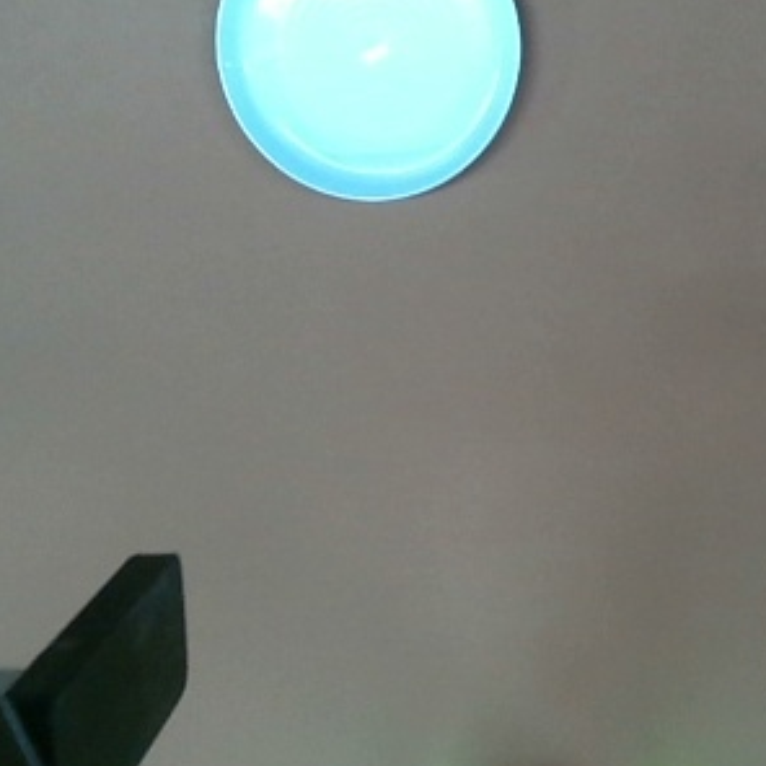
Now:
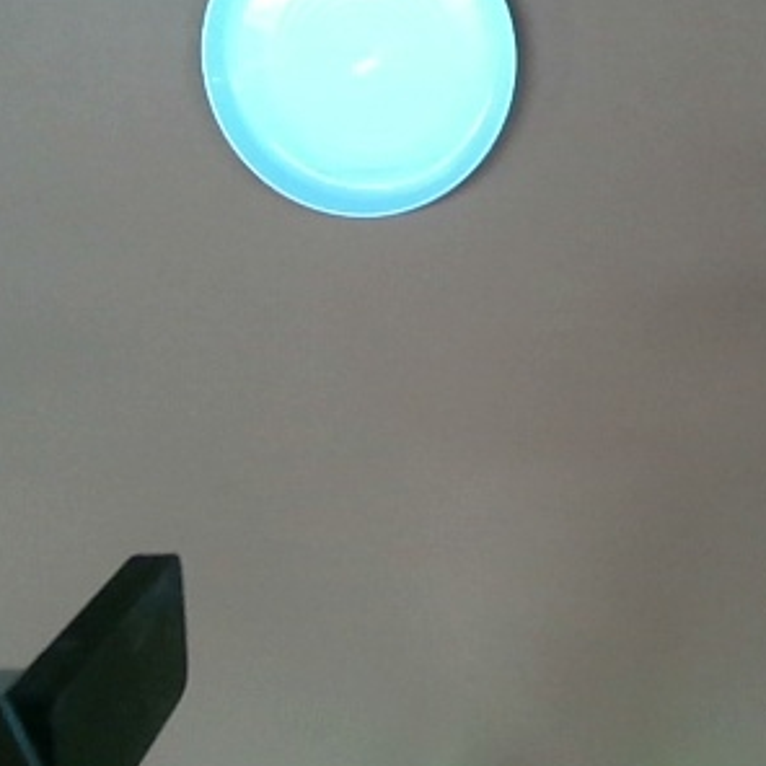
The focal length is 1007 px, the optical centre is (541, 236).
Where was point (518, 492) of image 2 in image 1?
[521, 472]
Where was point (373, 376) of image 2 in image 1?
[380, 357]
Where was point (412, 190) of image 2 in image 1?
[419, 174]
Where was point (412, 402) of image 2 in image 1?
[418, 383]
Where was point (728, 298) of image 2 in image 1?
[726, 281]
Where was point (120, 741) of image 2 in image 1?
on the gripper
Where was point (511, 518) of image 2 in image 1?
[513, 497]
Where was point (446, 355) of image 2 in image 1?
[451, 337]
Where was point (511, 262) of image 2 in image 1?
[514, 246]
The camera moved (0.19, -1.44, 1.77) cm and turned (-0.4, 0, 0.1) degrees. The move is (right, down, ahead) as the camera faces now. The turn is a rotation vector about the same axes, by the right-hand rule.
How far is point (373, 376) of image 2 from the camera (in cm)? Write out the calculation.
In image 1: (380, 357)
Lens distortion: small
Without the rotation = (380, 357) rotated by (0.4, 0, -0.1) degrees = (380, 350)
Parallax in y = 350 - 376 = -26 px
Pixels from centre = 350 - 236 = 114 px
Depth = (focal length × move down - pixels from centre × move ahead) / parallax = (1007 × (-1.44) - 114 × 1.77) / (-26) = (-1450.08 - 201.78) / (-26) = -1651.86 / (-26) = 63.5 cm
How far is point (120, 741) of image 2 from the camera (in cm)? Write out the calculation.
In image 1: it moves with the camera, so can't triangulate
Depth ≈ 13.0 cm
